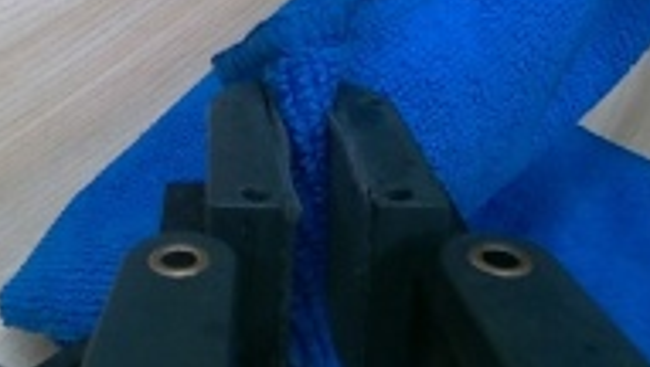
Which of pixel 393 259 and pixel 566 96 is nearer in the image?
pixel 393 259

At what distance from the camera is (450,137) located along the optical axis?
11.7 centimetres

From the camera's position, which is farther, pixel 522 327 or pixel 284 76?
pixel 284 76

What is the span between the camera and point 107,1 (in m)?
0.236

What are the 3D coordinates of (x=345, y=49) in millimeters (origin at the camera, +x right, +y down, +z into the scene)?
(3, -20, 108)

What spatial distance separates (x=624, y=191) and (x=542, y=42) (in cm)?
10.3

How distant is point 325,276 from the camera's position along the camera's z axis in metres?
0.098

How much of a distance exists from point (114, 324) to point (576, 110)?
0.118 metres

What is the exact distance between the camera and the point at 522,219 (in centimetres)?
21.4

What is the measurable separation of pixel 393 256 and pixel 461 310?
0.041 feet

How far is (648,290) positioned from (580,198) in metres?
0.029

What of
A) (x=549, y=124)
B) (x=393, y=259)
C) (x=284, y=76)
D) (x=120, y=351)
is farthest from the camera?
(x=549, y=124)

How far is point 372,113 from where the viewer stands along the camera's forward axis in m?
0.096

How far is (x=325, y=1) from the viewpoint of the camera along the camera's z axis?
0.109m

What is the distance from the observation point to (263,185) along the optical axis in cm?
8.0

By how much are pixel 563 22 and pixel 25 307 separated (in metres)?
0.126

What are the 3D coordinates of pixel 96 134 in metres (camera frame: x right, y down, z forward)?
(-0.067, -0.014, 0.210)

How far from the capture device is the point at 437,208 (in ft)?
0.256

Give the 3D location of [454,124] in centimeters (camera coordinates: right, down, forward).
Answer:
(1.9, -0.9, 11.7)

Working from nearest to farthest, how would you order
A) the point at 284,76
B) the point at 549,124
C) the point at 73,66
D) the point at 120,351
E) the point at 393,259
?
the point at 120,351 → the point at 393,259 → the point at 284,76 → the point at 549,124 → the point at 73,66

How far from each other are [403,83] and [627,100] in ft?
0.583

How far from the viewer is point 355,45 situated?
0.109 meters

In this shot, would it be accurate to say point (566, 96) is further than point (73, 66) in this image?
No
